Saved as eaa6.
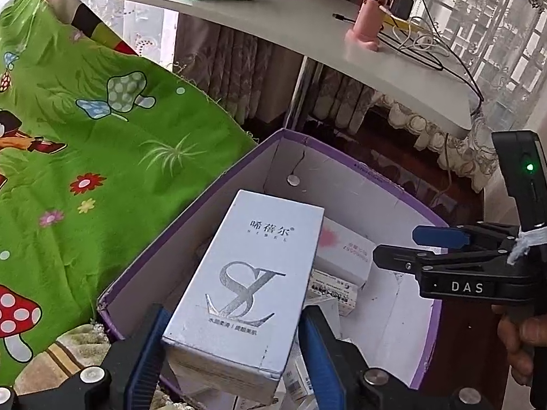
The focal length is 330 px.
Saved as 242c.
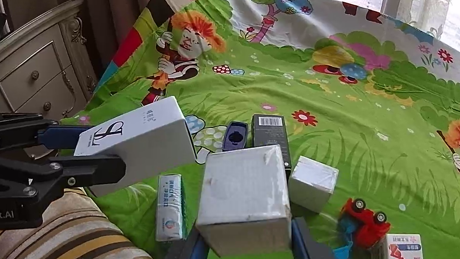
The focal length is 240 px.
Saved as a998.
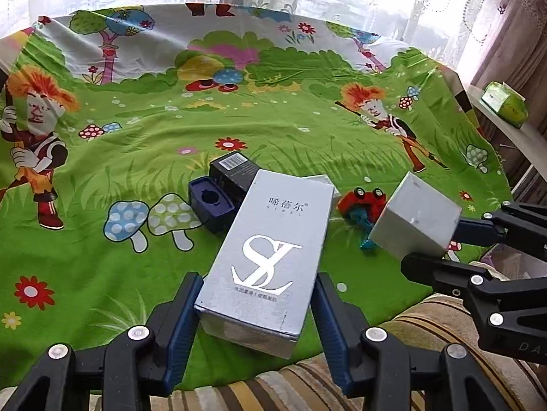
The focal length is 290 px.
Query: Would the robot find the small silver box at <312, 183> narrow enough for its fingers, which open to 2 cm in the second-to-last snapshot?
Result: Nope.
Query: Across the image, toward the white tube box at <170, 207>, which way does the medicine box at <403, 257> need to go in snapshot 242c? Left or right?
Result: Left.
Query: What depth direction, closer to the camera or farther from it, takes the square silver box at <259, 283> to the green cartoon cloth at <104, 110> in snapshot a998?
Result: Farther.
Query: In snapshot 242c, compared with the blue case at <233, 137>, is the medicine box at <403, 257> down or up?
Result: Down.
